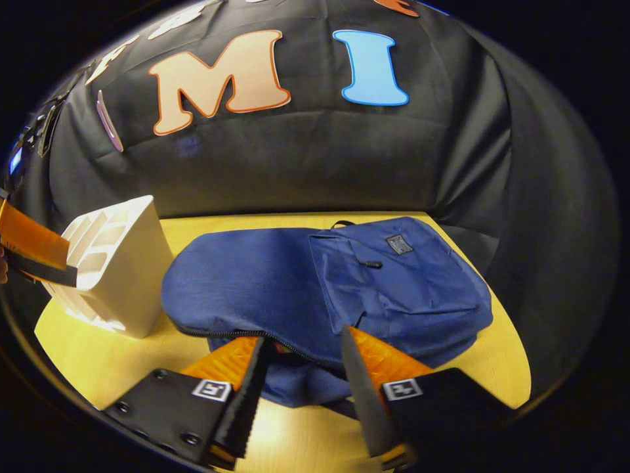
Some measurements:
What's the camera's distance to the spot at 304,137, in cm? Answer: 44.8
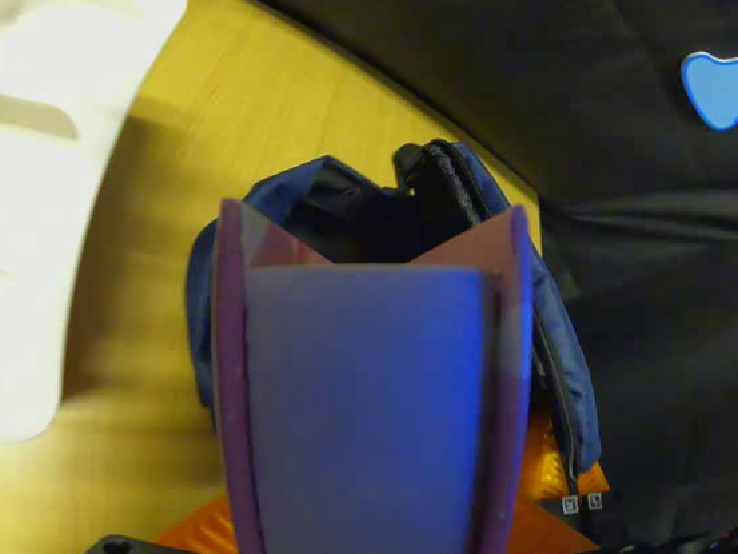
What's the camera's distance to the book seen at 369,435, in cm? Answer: 5.4
